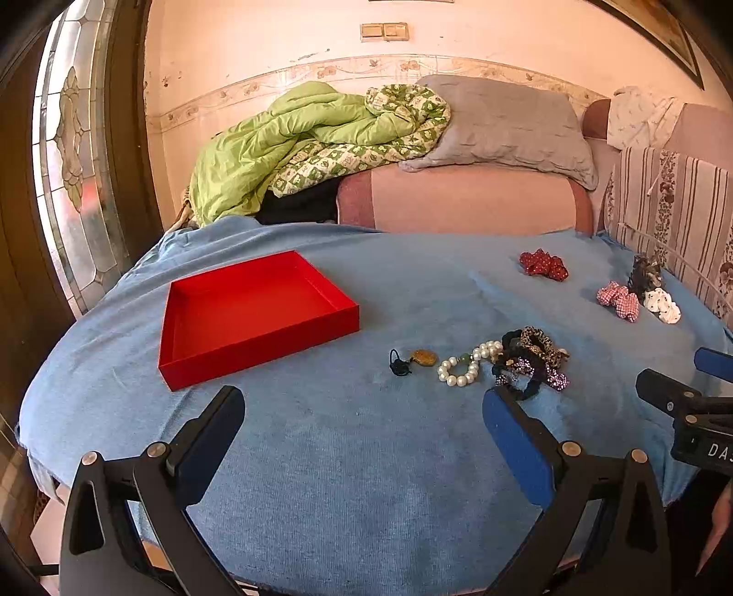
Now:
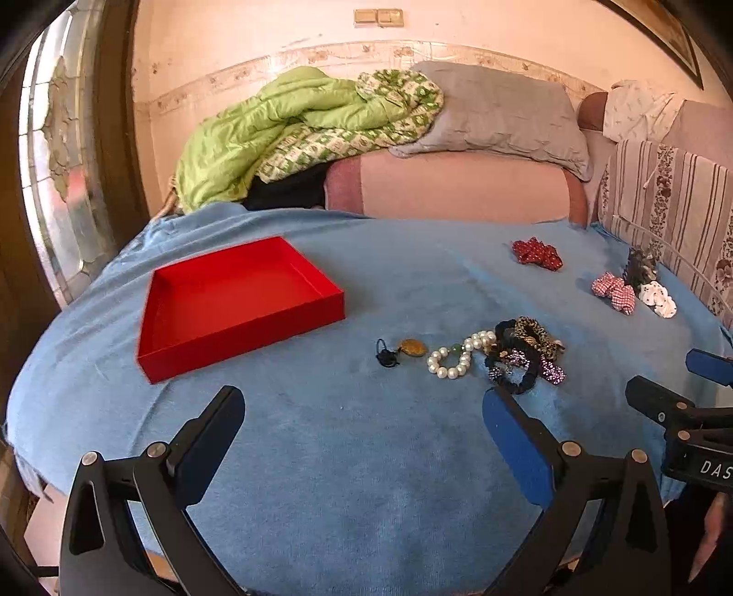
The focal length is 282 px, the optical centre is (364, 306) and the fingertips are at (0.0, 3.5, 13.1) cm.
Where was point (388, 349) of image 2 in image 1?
[401, 359]
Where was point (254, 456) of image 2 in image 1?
[271, 460]
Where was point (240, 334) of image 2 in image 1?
[259, 346]
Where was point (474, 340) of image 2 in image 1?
[482, 350]
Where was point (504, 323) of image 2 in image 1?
[511, 333]
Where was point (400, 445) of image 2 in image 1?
[411, 450]
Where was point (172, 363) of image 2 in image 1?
[192, 372]
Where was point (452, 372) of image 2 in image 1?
[461, 380]
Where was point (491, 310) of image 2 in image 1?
[498, 323]
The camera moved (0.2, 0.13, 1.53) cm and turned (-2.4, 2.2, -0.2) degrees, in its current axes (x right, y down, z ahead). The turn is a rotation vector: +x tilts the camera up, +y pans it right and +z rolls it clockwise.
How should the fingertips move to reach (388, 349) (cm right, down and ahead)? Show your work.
In image 1: (401, 359)
Lens distortion: small
With the camera's turn undone = (401, 359) rotated by (2.4, -2.2, 0.2) degrees = (390, 347)
Parallax in x = 390 - 388 = 2 px, too small to triangulate
Depth ~ 27.4 cm
Right of the camera = (x - centre x) * depth / focal length = (388 - 364) * 27.4 / 282 = 2.3 cm
Down from the camera = (y - centre y) * depth / focal length = (349 - 306) * 27.4 / 282 = 4.2 cm
Offset = (right, down, depth) - fingertips = (2.3, 4.2, 27.4) - (0.0, 3.5, 13.1) = (2.3, 0.7, 14.3) cm
If I closed now, would that point be between the fingertips? no
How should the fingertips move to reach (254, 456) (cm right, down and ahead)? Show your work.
In image 1: (271, 460)
Lens distortion: too large to triangulate
Depth ~ 17.3 cm
Right of the camera ~ -8.0 cm
Down from the camera ~ 11.0 cm
Offset = (right, down, depth) - fingertips = (-8.0, 11.0, 17.3) - (0.0, 3.5, 13.1) = (-8.0, 7.5, 4.2) cm
If I closed now, would that point be between the fingertips? no
